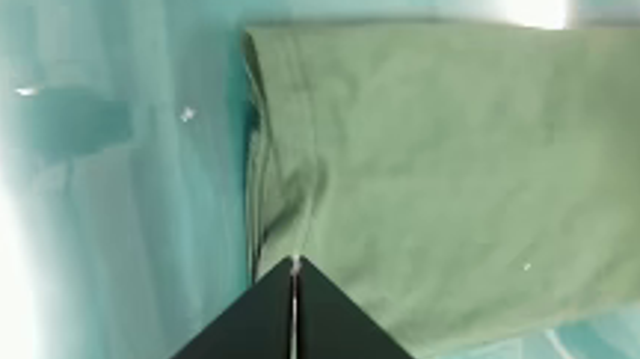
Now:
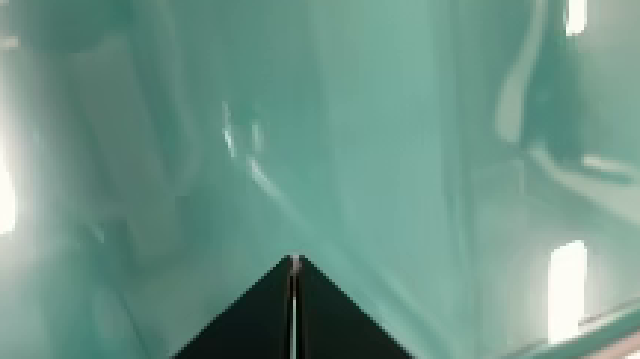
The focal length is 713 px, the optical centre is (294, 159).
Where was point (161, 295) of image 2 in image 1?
out of view
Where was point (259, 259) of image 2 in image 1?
out of view
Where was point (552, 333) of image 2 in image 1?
out of view
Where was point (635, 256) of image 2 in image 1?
out of view
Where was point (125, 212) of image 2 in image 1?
out of view
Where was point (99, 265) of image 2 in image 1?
out of view
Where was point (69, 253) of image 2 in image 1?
out of view
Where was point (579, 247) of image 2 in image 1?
out of view
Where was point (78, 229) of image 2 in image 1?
out of view
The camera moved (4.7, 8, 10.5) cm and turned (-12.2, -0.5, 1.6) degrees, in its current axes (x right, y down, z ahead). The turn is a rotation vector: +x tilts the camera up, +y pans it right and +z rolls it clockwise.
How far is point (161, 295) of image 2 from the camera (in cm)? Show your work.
In image 1: out of view, so can't triangulate
Estimated depth ≈ 37.1 cm
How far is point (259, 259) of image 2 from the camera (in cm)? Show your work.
In image 1: out of view, so can't triangulate
Estimated depth ≈ 38.5 cm
